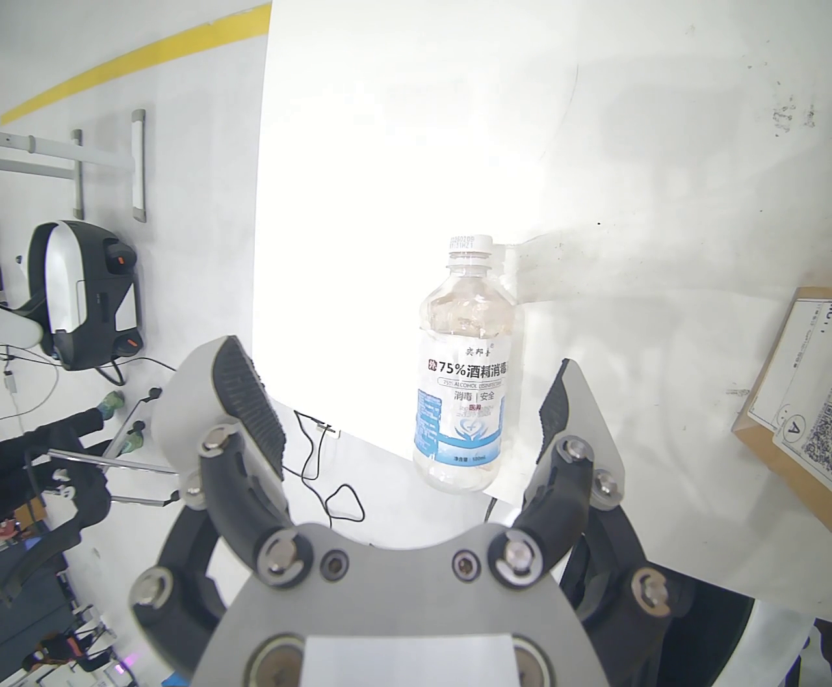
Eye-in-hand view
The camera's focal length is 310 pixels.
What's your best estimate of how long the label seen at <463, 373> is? Around 8.9 cm long.
